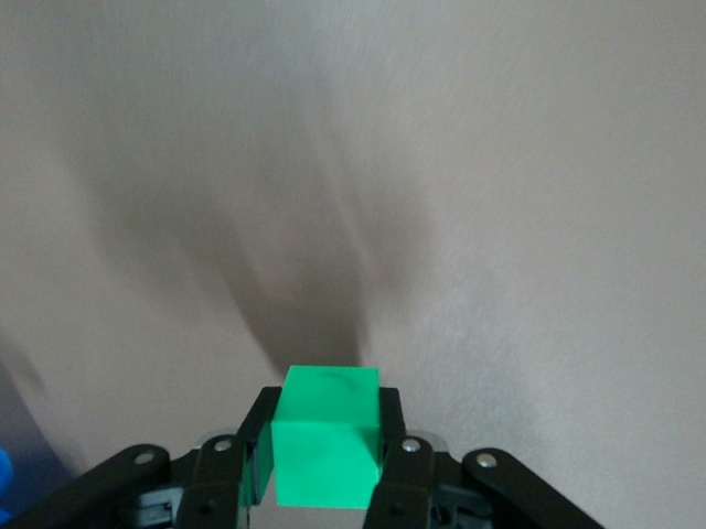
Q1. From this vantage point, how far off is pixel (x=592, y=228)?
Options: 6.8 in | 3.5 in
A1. 6.8 in

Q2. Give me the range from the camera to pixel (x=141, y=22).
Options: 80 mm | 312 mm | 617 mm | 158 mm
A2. 158 mm

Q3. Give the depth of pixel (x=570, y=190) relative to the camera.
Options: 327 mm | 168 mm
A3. 168 mm

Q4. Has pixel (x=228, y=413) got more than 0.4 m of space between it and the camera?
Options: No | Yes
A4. No

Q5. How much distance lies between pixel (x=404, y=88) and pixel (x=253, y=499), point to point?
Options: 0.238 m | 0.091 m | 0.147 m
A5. 0.147 m

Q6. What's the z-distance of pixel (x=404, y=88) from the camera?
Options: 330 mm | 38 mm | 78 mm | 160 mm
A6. 160 mm

